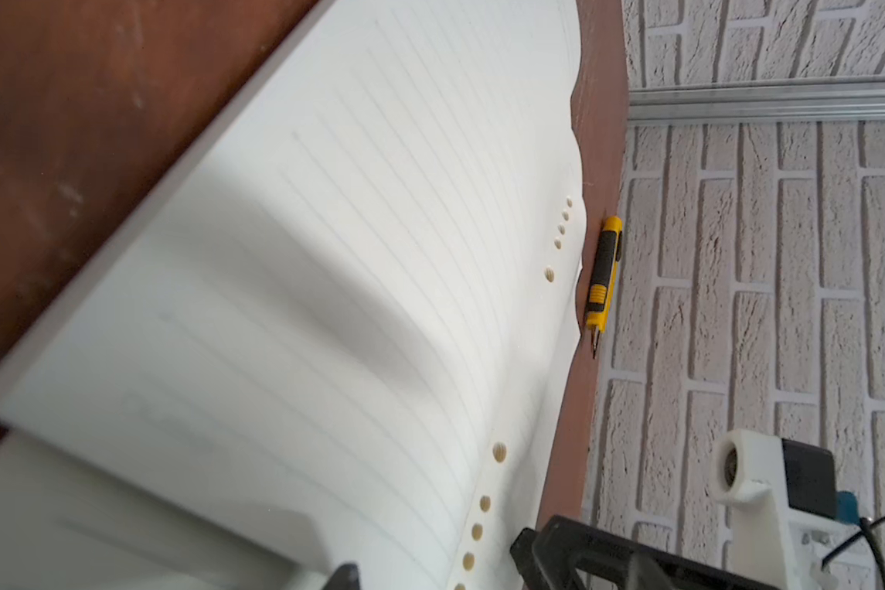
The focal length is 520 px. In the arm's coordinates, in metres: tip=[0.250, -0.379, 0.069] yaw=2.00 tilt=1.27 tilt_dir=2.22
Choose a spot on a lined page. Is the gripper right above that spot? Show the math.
Lined page: pixel (276, 359)
Going straight down, the gripper lands at: (295, 525)
Offset right in the picture ≈ 0.000 m
Offset up in the picture ≈ 0.034 m
Picture right, in the arm's axes = (cos(yaw), sin(yaw)) = (cos(2.00), sin(2.00)) = (-0.416, 0.909)
Picture up, in the arm's axes = (-sin(yaw), cos(yaw)) = (-0.909, -0.416)
Move = offset right * picture right + offset up * picture up = 0.000 * (-0.416, 0.909) + 0.034 * (-0.909, -0.416) = (-0.031, -0.014) m
Target = tip + move = (0.250, -0.379) + (-0.031, -0.014) = (0.219, -0.393) m
Distance to move = sqrt((-0.031)^2 + (-0.014)^2) = 0.034 m
Lined up (within 0.02 m)? 0.034 >= 0.02, so no
